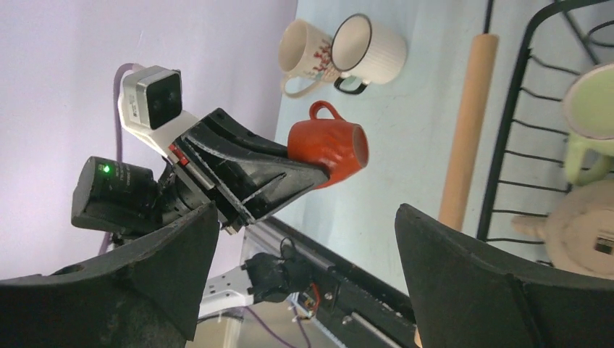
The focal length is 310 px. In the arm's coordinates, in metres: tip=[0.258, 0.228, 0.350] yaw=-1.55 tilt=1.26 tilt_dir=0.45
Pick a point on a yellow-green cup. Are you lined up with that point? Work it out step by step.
Yellow-green cup: at (589, 97)
Where the gripper would land if lowered vertically: (461, 214)
Offset right in the picture ≈ 0.074 m
Offset up in the picture ≈ 0.085 m
Picture right, in the arm's axes = (cos(yaw), sin(yaw)) = (cos(-1.55), sin(-1.55)) = (0.021, -1.000)
Picture up, in the arm's axes = (-sin(yaw), cos(yaw)) = (1.000, 0.021)
Move = offset right · picture right + offset up · picture up = 0.074 · (0.021, -1.000) + 0.085 · (1.000, 0.021) = (0.087, -0.072) m
Target = tip + move = (0.258, 0.228) + (0.087, -0.072) = (0.345, 0.156) m
Length of the move = √(0.087² + (-0.072)²) = 0.113 m
Lined up (within 0.02 m)? 0.113 ≥ 0.02, so no
